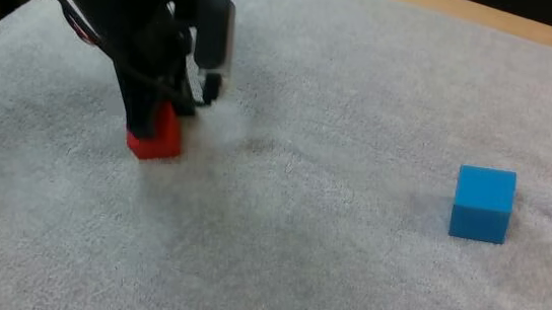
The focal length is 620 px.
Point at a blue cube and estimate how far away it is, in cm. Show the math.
Location: (483, 206)
Opposite edges: (477, 240), (489, 169)
Apparent size = √((489 − 477)² + (240 − 169)²) = 72 px
Actual size ≈ 5.4 cm
Depth = focal length × actual size ÷ apparent size = 620 × 5.4 ÷ 72 = 46.5 cm
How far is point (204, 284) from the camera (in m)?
0.485
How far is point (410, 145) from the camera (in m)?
0.540
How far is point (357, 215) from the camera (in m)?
0.503
